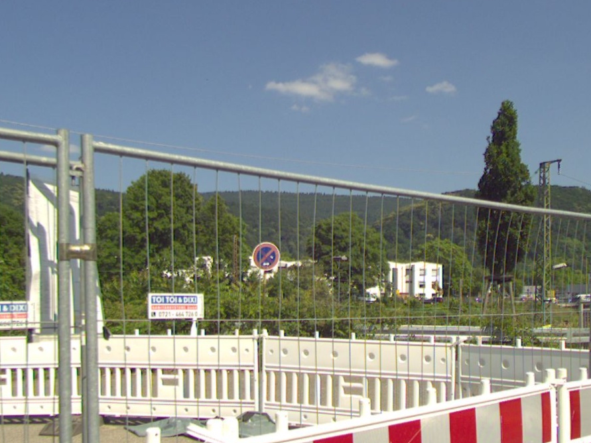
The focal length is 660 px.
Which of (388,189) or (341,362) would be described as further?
(341,362)

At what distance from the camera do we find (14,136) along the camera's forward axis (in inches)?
83.5

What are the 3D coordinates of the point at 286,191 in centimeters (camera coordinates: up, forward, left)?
(12, 276, 4)

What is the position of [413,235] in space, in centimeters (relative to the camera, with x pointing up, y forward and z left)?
(-7, 328, -58)

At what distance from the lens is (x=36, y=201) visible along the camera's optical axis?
2353mm

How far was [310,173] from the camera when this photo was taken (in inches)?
113

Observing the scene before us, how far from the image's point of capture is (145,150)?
241 cm

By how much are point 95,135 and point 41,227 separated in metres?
0.38

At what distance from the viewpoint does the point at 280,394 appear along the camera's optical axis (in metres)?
9.72

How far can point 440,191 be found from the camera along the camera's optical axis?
3.38 metres

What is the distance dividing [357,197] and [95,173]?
1.17 meters

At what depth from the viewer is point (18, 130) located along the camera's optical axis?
2139mm

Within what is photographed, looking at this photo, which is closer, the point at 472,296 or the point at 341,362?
the point at 341,362

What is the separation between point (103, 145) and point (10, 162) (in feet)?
1.19

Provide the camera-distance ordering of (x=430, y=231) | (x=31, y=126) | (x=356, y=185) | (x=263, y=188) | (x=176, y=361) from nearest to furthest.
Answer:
(x=31, y=126) < (x=263, y=188) < (x=356, y=185) < (x=430, y=231) < (x=176, y=361)

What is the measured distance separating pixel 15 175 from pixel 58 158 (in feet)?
0.68

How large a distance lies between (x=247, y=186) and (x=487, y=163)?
14865 millimetres

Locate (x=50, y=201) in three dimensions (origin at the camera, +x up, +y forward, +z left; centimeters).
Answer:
(7, 248, 92)

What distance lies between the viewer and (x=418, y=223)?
319cm

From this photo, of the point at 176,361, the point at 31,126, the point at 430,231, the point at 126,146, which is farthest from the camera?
the point at 176,361

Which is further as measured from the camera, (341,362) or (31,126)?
(341,362)

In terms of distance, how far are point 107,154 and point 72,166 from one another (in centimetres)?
18

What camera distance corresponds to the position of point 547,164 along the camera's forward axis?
1615 inches
